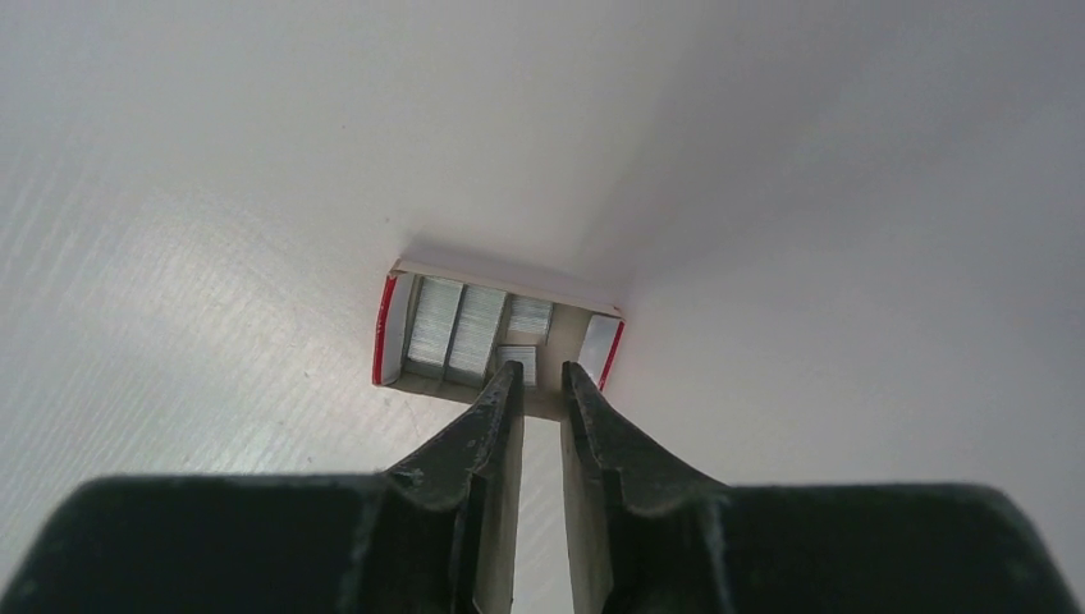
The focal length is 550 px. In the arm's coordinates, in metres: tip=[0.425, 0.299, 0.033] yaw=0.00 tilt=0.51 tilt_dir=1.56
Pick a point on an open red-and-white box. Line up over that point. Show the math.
Open red-and-white box: at (512, 288)
Where the gripper would land: (540, 339)
Gap right in the picture ≈ -0.008 m
Gap up in the picture ≈ 0.017 m
Picture right, in the arm's axes = (cos(yaw), sin(yaw)) = (cos(0.00), sin(0.00)) = (1.000, 0.000)
Picture up, in the arm's axes = (-sin(yaw), cos(yaw)) = (0.000, 1.000)
Move = gap right × picture right + gap up × picture up = -0.008 × (1.000, 0.000) + 0.017 × (0.000, 1.000) = (-0.008, 0.017) m
Goal = tip + move = (0.425, 0.299) + (-0.008, 0.017) = (0.417, 0.316) m
Distance to move = √((-0.008)² + 0.017²) = 0.019 m
Lined up already (within 0.02 m)? 0.019 < 0.02, so yes
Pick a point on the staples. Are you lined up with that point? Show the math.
Staples: at (477, 330)
Where the gripper would land: (540, 339)
Gap right in the picture ≈ -0.019 m
Gap up in the picture ≈ 0.003 m
Picture right, in the arm's axes = (cos(yaw), sin(yaw)) = (cos(0.00), sin(0.00)) = (1.000, 0.000)
Picture up, in the arm's axes = (-sin(yaw), cos(yaw)) = (0.000, 1.000)
Move = gap right × picture right + gap up × picture up = -0.019 × (1.000, 0.000) + 0.003 × (0.000, 1.000) = (-0.019, 0.003) m
Goal = tip + move = (0.425, 0.299) + (-0.019, 0.003) = (0.406, 0.302) m
Distance to move = √((-0.019)² + 0.003²) = 0.019 m
Lined up (within 0.02 m)? 0.019 < 0.02, so yes
